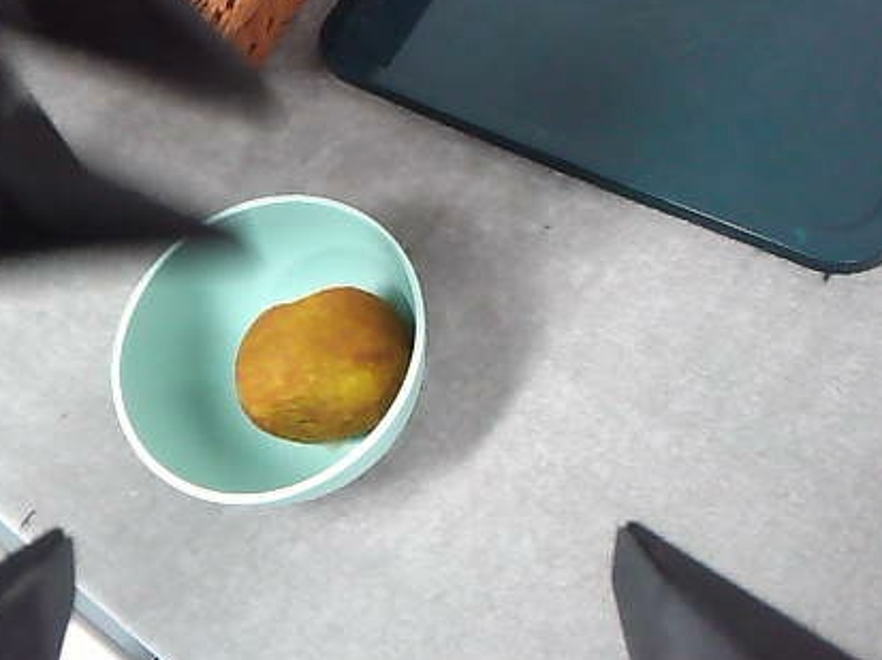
In image coordinates, the gripper lies on the following side of the bowl at pixel <167, 376>: right.
With respect to the black tray at pixel <669, 30>, the fingertips show up on the left side of the frame.
The translation of the kiwi at pixel <323, 364> that puts it where the bowl at pixel <167, 376> is, in camera coordinates, is 6 cm to the left, 1 cm down and 4 cm forward.
Along the image's vertical axis, the kiwi at pixel <323, 364> is displaced from the black tray at pixel <669, 30> in this direction: down.
